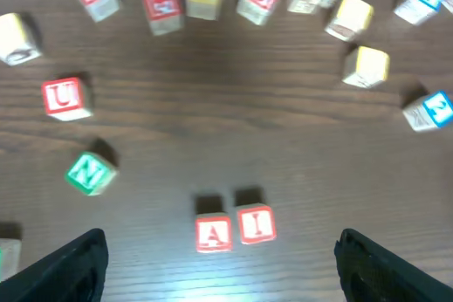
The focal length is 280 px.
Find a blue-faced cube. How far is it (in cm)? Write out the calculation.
Pixel: (429, 113)
Edge pixels: (422, 98), (438, 128)
Size in pixels = sqrt((438 - 422)^2 + (128 - 98)^2) = 34 px
Actual size: about 3.5 cm
Distance = focal length * actual size / size in pixels = 280 * 3.5 / 34 = 28.8 cm
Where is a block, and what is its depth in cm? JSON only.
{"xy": [6, 34], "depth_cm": 25.1}
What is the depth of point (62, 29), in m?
0.29
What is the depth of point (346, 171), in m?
0.31
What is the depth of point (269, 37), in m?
0.31
